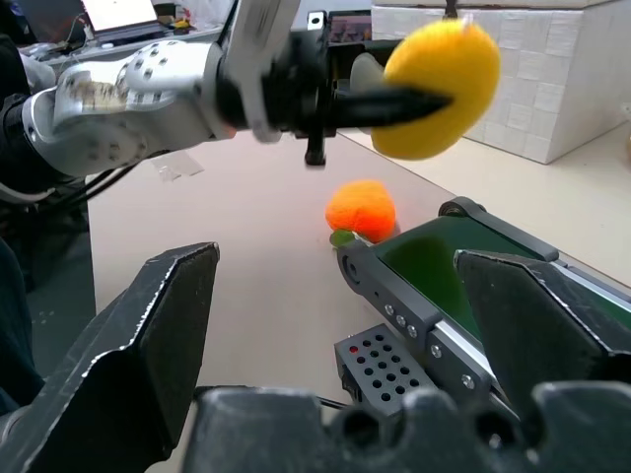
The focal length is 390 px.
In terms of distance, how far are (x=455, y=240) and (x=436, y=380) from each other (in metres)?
0.098

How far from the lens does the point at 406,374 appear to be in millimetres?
224

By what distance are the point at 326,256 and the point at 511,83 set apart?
1.028 feet

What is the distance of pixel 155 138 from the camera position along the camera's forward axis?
257mm

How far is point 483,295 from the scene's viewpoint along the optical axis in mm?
90

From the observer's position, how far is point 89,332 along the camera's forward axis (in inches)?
2.41

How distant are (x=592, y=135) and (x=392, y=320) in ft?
1.436

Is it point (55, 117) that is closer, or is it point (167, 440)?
point (167, 440)

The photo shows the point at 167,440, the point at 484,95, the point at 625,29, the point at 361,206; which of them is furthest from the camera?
the point at 625,29

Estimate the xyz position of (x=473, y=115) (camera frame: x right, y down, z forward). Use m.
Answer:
(0.100, -0.073, 0.235)

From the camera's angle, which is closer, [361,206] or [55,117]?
[55,117]

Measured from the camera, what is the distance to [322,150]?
26.2 centimetres

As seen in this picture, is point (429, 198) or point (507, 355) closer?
point (507, 355)

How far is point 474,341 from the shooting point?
0.200 m

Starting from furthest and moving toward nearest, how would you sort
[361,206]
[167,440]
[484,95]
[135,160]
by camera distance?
[361,206] → [135,160] → [484,95] → [167,440]

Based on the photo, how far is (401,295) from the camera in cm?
23.2

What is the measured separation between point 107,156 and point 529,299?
0.895 feet

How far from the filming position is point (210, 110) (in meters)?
0.242

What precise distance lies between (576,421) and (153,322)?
0.201 feet

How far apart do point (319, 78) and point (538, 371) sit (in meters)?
0.195

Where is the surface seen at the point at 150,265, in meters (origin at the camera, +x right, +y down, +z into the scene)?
(-0.031, 0.006, 0.076)

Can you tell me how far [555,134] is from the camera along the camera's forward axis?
0.443 metres

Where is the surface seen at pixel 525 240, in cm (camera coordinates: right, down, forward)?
(14.2, 0.4, 25.3)
